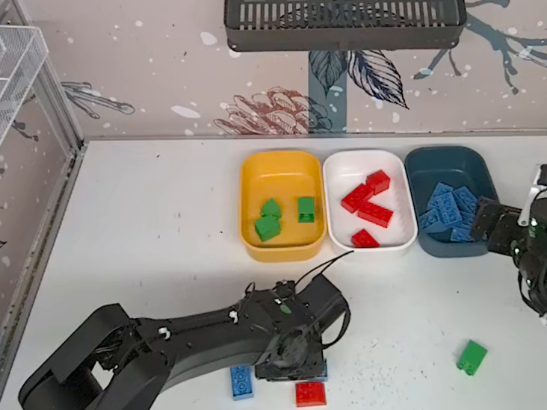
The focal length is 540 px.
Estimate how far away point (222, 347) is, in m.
0.548
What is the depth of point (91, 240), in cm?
106.1
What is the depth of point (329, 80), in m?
1.174
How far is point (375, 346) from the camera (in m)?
0.917
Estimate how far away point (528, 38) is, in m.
1.092
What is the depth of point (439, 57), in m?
1.136
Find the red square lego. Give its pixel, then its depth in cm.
(378, 181), 111.5 cm
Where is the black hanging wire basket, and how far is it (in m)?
(416, 16), 1.078 m
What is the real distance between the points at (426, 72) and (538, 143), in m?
0.309
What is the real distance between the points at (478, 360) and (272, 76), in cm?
68.7
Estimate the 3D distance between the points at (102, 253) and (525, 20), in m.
0.944
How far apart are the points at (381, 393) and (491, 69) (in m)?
0.699
